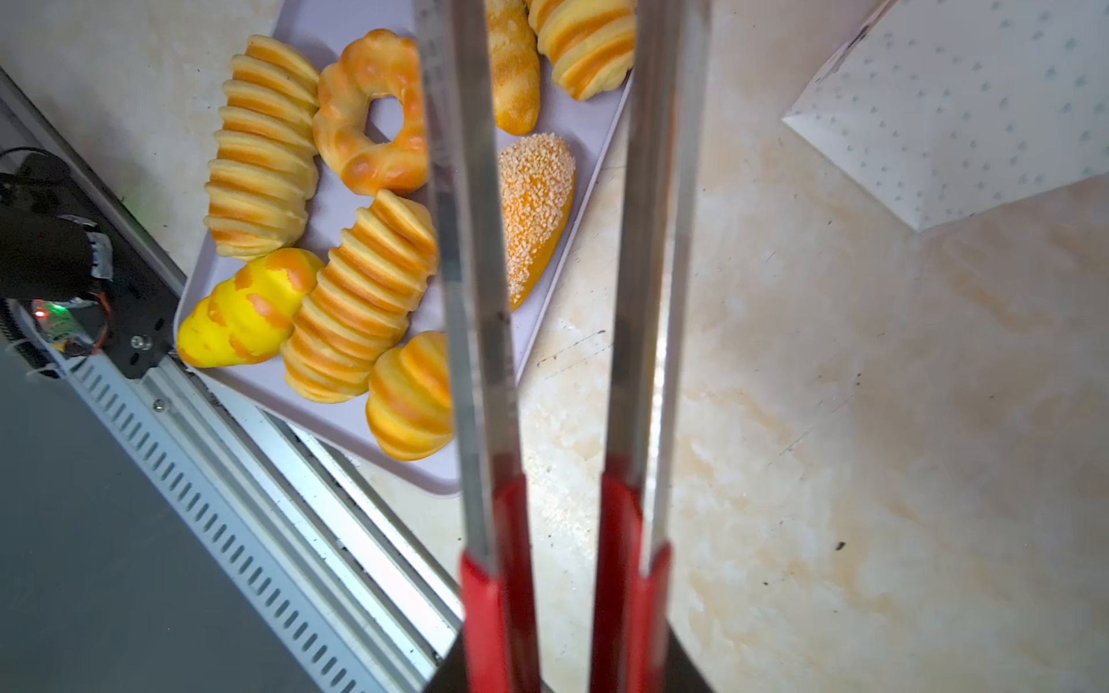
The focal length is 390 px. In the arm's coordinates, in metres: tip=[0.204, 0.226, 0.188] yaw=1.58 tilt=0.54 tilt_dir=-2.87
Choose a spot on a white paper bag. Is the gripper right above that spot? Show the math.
White paper bag: pixel (956, 109)
Where the gripper would land: (557, 560)
Offset right in the picture ≈ 0.160 m
Offset up in the picture ≈ 0.146 m
Picture right, in the arm's axes = (cos(yaw), sin(yaw)) = (cos(1.58), sin(1.58)) = (-0.009, 1.000)
Picture up, in the arm's axes = (-sin(yaw), cos(yaw)) = (-1.000, -0.009)
Move = offset right × picture right + offset up × picture up = 0.160 × (-0.009, 1.000) + 0.146 × (-1.000, -0.009) = (-0.147, 0.159) m
Goal = tip + move = (0.204, 0.226) + (-0.147, 0.159) = (0.057, 0.385) m
Length of the move = √((-0.147)² + 0.159²) = 0.217 m
Lined up (within 0.02 m)? 0.217 ≥ 0.02, so no
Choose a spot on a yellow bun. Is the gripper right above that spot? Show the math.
Yellow bun: pixel (537, 162)
Where the gripper would land: (557, 560)
Offset right in the picture ≈ -0.031 m
Offset up in the picture ≈ 0.154 m
Picture right, in the arm's axes = (cos(yaw), sin(yaw)) = (cos(1.58), sin(1.58)) = (-0.009, 1.000)
Picture up, in the arm's axes = (-sin(yaw), cos(yaw)) = (-1.000, -0.009)
Move = offset right × picture right + offset up × picture up = -0.031 × (-0.009, 1.000) + 0.154 × (-1.000, -0.009) = (-0.154, -0.032) m
Goal = tip + move = (0.204, 0.226) + (-0.154, -0.032) = (0.050, 0.194) m
Length of the move = √((-0.154)² + (-0.032)²) = 0.157 m
Lined up (within 0.02 m)? 0.157 ≥ 0.02, so no
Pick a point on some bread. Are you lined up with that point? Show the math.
Bread: pixel (352, 319)
Where the gripper would land: (557, 560)
Offset right in the picture ≈ -0.155 m
Offset up in the picture ≈ 0.071 m
Picture right, in the arm's axes = (cos(yaw), sin(yaw)) = (cos(1.58), sin(1.58)) = (-0.009, 1.000)
Picture up, in the arm's axes = (-sin(yaw), cos(yaw)) = (-1.000, -0.009)
Move = offset right × picture right + offset up × picture up = -0.155 × (-0.009, 1.000) + 0.071 × (-1.000, -0.009) = (-0.070, -0.156) m
Goal = tip + move = (0.204, 0.226) + (-0.070, -0.156) = (0.134, 0.070) m
Length of the move = √((-0.070)² + (-0.156)²) = 0.171 m
Lined up (within 0.02 m)? 0.171 ≥ 0.02, so no
